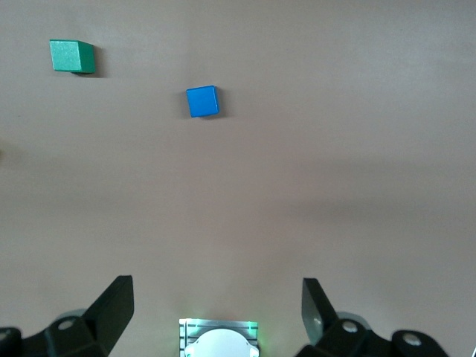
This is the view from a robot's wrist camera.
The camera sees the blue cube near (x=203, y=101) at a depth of 51.0 cm.
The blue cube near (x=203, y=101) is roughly 5.2 cm across.
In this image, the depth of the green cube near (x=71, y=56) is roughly 48.1 cm.
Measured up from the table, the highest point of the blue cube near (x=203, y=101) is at 4.8 cm.
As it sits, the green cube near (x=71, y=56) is 5.3 cm tall.
